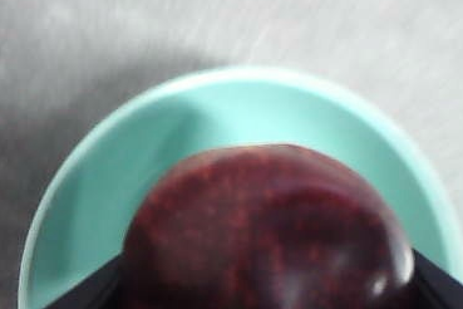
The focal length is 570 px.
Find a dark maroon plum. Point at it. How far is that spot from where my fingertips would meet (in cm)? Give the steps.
Where the fingertips would meet: at (272, 267), depth ≈ 12.3 cm
Dark maroon plum: at (267, 260), depth ≈ 9.2 cm
Ahead = object depth - fingertip depth = 9.2 - 12.3 = -3.1 cm
Right of the fingertips ≈ -0.1 cm
Down from the fingertips ≈ -0.9 cm
Total distance = sqrt(ahead^2 + right^2 + down^2) = sqrt((-3.1)^2 + (-0.1)^2 + (-0.9)^2) = 3.2 cm
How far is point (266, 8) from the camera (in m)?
0.235
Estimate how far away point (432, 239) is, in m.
0.171
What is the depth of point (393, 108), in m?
0.239
